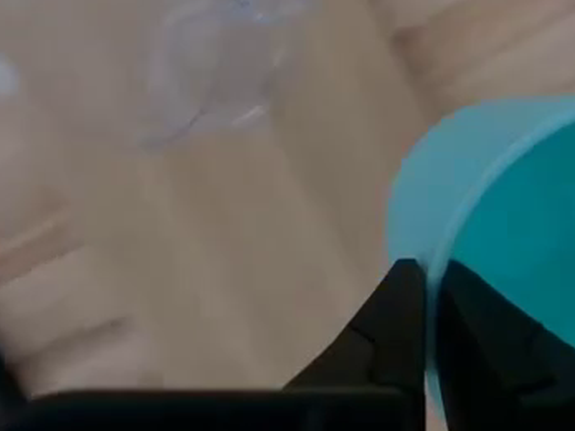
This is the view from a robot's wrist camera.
How far into the scene is the spot at column 75, row 377, counting from the camera (meters)?
approx. 0.393 m
which one is more distant the spot at column 33, row 284 or the spot at column 347, row 131
the spot at column 33, row 284
the camera and the spot at column 250, row 194 less than 0.14 m apart? Answer yes or no.
no
